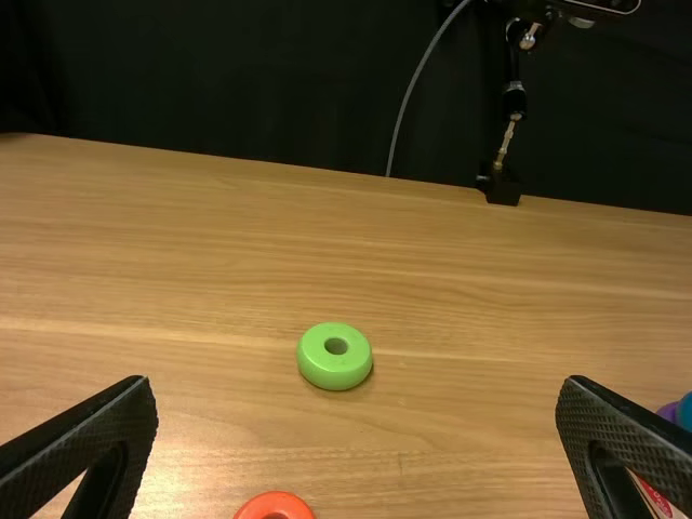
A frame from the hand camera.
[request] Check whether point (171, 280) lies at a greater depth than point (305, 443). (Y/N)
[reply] Y
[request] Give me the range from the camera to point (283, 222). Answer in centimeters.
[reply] approx. 46.1 cm
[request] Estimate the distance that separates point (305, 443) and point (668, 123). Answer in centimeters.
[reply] approx. 77.3 cm
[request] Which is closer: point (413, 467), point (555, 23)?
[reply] point (413, 467)
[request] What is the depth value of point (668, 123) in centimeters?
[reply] approx. 68.3 cm
